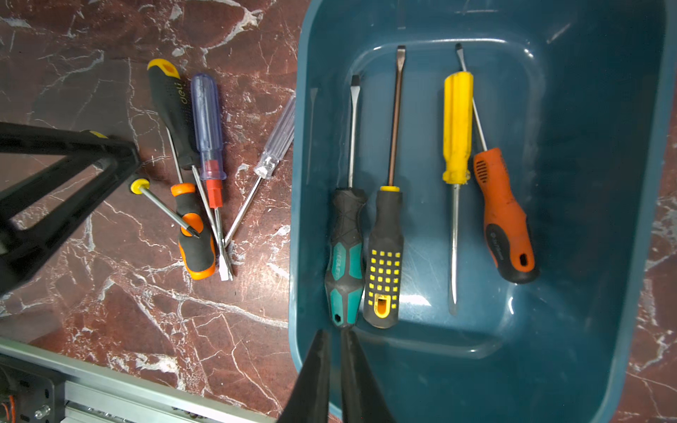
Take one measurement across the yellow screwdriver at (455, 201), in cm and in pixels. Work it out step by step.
Actual size ≈ 16.0 cm
Edges: (452, 314), (459, 72)
Apparent size = sqrt((459 - 452)^2 + (314 - 72)^2) = 242 px
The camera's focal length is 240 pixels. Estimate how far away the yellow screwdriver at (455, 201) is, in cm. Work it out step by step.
Depth = focal length * actual size / apparent size = 240 * 16.0 / 242 = 15.9 cm
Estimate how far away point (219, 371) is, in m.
0.234
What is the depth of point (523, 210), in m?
0.164
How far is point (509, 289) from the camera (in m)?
0.171
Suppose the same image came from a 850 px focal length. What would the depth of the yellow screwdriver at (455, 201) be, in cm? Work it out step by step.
Depth = focal length * actual size / apparent size = 850 * 16.0 / 242 = 56.2 cm
